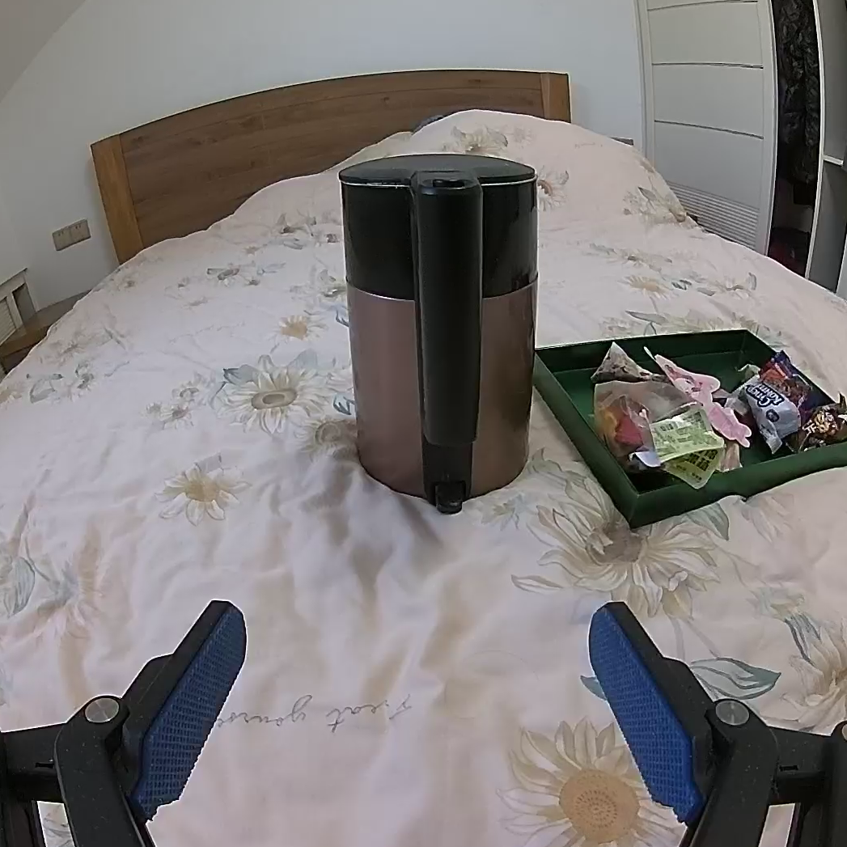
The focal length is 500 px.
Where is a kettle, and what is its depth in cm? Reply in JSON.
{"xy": [439, 231], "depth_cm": 20.4}
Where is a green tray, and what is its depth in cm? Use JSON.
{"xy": [645, 498], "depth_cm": 31.1}
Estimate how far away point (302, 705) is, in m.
0.243
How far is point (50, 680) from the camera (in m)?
0.244
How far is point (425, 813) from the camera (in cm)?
19.3
